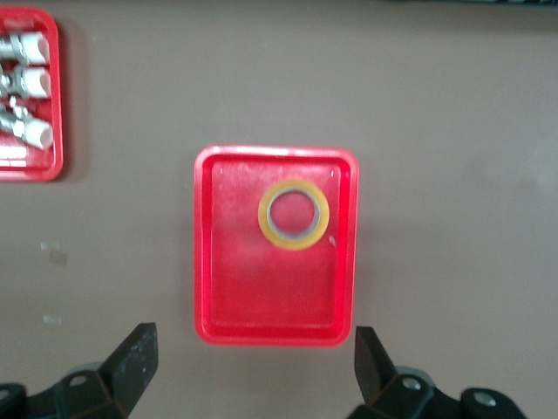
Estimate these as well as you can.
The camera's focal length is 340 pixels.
From the camera, how far is the surface at x=61, y=93 in cm?
54.4 centimetres
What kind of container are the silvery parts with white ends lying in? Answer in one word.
Tray
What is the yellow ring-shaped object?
It is a roll of tape.
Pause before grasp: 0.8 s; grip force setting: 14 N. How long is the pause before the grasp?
The pause before the grasp is 0.8 s.
What depth does the camera see the tray @ x=261, y=297 at in cm?
59.0 centimetres
Find which of the surface at x=493, y=394 and the surface at x=367, y=27 lies farther from the camera.
The surface at x=367, y=27
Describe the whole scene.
Two red trays sit on a plain grey surface, one near the middle holding a yellow ring-shaped roll and one cut off at the left holding silvery parts with white ends. Two black gripper fingers reach in from the bottom corners.
